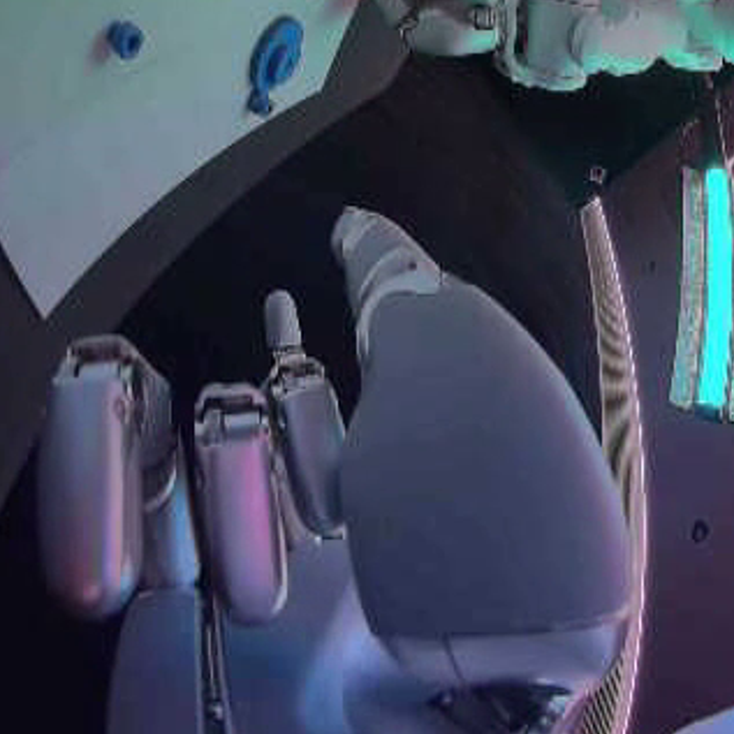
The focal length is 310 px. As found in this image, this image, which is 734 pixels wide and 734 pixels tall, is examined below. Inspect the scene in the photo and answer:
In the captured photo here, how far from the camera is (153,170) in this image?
0.614ft

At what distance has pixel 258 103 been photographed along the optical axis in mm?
241

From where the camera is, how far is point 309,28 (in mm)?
236

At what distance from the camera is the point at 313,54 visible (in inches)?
11.10

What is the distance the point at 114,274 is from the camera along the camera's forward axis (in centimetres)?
21.2

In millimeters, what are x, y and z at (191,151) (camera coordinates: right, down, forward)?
(-153, -147, 218)

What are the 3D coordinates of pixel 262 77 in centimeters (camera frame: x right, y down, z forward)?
(-9.3, -20.4, 22.0)

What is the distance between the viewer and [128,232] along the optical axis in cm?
20.1

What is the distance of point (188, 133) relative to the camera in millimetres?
199

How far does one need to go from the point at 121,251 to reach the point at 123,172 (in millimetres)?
68

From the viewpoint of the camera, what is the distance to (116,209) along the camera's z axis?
0.172 metres

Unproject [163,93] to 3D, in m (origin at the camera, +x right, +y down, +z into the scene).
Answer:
(-0.134, -0.141, 0.146)

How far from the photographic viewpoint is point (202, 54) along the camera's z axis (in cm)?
15.2
